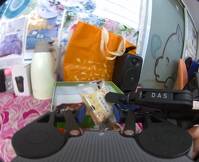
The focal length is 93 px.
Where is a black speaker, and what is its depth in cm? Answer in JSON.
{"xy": [129, 73], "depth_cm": 44.7}
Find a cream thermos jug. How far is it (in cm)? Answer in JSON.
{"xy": [42, 73], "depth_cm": 32.4}
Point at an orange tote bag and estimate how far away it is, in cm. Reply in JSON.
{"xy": [89, 55], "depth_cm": 42.2}
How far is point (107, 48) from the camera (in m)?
0.454
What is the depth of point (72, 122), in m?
0.074
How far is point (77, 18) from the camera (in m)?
0.376
